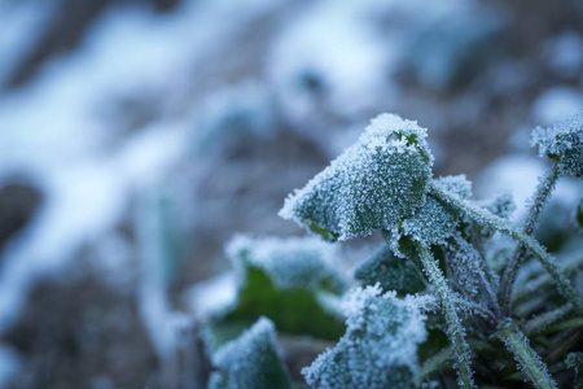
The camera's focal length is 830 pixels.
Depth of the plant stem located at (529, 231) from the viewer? Its depth is about 17.5 centimetres.
